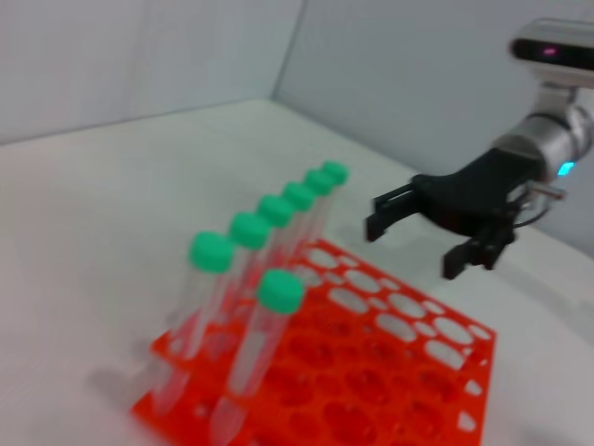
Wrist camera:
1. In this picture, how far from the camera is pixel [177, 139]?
Roughly 64.8 cm
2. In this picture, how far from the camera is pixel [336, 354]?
Roughly 32.6 cm
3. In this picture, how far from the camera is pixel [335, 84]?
Roughly 92.6 cm
